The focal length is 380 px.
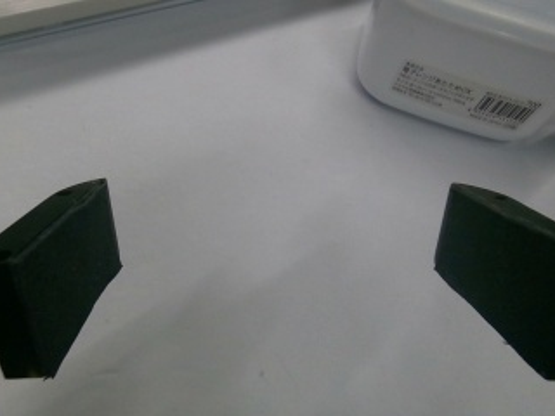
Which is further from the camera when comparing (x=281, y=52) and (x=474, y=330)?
(x=281, y=52)

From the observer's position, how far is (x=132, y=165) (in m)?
0.159

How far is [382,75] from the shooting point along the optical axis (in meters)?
0.202

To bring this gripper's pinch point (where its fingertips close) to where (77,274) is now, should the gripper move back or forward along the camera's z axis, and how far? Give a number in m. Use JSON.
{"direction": "back", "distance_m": 0.035}

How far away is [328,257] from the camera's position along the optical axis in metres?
0.152

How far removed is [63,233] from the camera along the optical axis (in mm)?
73

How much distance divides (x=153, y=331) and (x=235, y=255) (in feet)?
0.132

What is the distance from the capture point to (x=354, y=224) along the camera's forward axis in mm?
164

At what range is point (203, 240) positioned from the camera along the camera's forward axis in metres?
0.145

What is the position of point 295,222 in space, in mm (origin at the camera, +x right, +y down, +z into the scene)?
(7, 6, 159)

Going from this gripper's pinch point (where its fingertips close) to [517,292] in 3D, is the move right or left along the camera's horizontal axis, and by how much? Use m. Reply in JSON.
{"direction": "right", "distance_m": 0.046}

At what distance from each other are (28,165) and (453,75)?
0.199 m

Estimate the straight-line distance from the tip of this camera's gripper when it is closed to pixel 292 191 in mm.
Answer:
57

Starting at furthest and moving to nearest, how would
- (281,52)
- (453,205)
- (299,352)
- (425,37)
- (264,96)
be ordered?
(281,52), (264,96), (425,37), (299,352), (453,205)

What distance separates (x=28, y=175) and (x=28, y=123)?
0.031m

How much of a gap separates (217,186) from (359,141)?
3.14 inches

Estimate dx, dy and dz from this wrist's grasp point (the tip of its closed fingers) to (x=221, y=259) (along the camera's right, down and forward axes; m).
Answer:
(-0.024, 0.017, 0.030)

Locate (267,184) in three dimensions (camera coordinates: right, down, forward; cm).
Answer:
(-0.5, -1.0, 16.8)

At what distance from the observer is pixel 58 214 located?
74 mm

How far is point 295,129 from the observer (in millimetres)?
193

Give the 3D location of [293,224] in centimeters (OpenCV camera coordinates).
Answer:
(0.7, 0.7, 15.8)

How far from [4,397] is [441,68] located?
0.217m

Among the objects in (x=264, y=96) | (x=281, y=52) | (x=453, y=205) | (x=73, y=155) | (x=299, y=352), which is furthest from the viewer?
(x=281, y=52)

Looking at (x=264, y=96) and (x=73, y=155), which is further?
(x=264, y=96)

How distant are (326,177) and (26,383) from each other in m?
0.137

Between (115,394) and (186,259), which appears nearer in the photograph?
(115,394)

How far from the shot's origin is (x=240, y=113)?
0.626 ft
